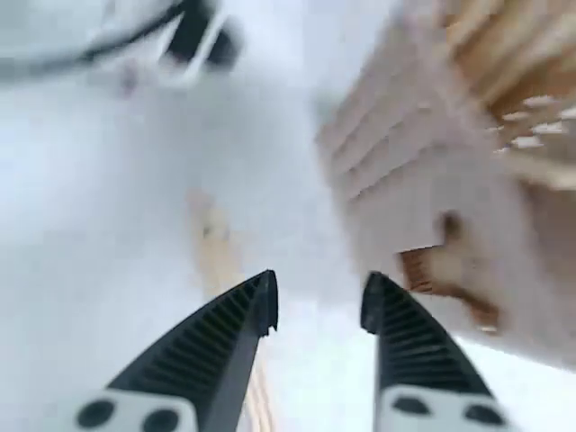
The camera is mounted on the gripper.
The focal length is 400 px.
> So how far is the surface at (67, 210) from the surface at (315, 137) (cm)?
16.4
> please estimate depth for the surface at (315, 137)
[cm]
28.5
> Tell me the distance from the viewpoint to the surface at (54, 300). [cm]
23.4
> Which of these is closer to the viewer: the surface at (234, 22) or the surface at (175, 409)?
surface at (175, 409)
> From where this photo was taken, how far away is the surface at (67, 210) (cm)?
24.3
